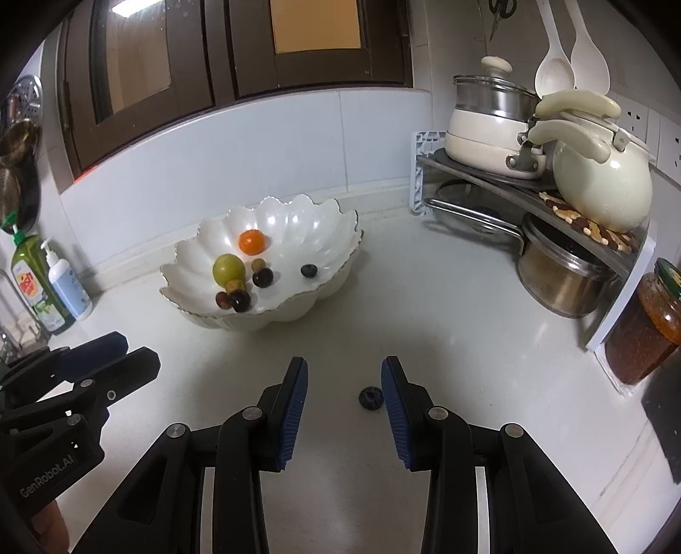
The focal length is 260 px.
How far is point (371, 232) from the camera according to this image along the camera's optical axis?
0.452m

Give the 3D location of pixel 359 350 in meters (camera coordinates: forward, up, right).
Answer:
(0.273, -0.060, 0.016)

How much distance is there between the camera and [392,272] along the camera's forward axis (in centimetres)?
36.5

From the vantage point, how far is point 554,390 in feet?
0.653

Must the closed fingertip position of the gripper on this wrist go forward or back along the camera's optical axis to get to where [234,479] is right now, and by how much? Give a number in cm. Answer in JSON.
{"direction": "back", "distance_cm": 7.9}

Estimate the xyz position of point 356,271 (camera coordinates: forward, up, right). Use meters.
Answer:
(0.373, 0.031, 0.018)

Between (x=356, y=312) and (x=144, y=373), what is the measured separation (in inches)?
9.54

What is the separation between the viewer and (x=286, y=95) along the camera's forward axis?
1.130 feet

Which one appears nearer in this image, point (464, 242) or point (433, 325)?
point (433, 325)

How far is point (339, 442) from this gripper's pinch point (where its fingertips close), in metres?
0.115

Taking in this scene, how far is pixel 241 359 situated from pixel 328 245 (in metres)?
0.205

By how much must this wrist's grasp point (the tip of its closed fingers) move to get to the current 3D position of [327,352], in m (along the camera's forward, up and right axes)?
(0.144, -0.026, -0.018)

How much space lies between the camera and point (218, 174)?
387 mm

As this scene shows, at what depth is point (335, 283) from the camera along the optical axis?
0.914 ft

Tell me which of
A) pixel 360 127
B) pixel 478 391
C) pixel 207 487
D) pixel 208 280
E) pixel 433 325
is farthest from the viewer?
pixel 360 127

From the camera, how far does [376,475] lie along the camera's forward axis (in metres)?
0.174

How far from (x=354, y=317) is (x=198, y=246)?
279 millimetres

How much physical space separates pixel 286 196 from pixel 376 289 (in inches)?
10.08

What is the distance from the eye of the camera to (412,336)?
280 mm

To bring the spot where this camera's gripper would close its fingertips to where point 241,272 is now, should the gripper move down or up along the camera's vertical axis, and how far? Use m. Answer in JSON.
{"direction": "up", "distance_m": 0.065}

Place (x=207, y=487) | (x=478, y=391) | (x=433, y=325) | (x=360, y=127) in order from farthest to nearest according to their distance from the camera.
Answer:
(x=360, y=127) > (x=433, y=325) > (x=478, y=391) > (x=207, y=487)

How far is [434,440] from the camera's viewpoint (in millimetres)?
68

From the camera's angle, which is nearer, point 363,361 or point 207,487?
point 207,487

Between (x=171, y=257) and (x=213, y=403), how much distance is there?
340 millimetres

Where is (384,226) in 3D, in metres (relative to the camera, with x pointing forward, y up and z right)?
(0.466, 0.122, 0.074)

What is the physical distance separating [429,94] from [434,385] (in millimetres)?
507

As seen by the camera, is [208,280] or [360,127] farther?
[360,127]
